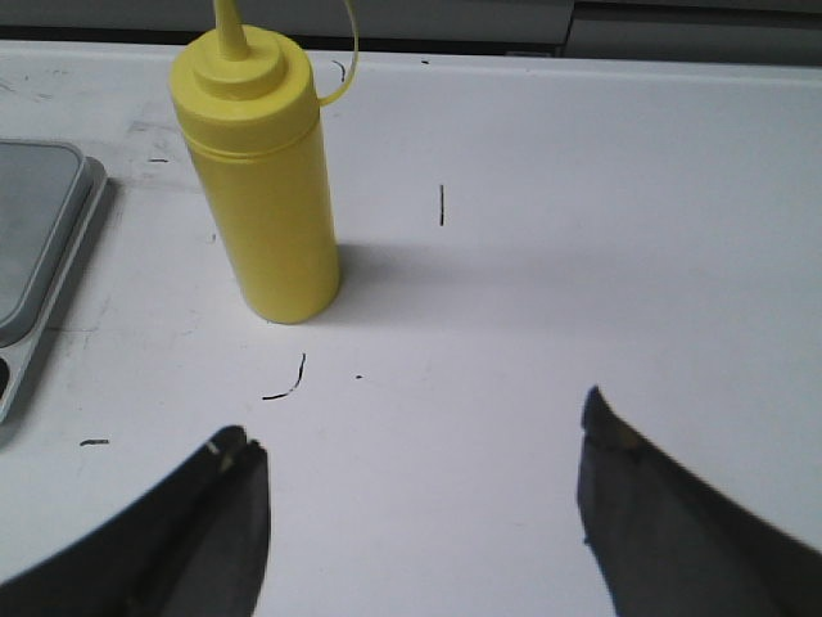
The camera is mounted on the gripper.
Q1. Would the scale at 53,185 get closer to the centre if the camera's view shifted right?
A1. No

Q2. Would a rule saying the gripper must be to the right of the bottle at 247,103, in the camera's view, be satisfied?
A2. Yes

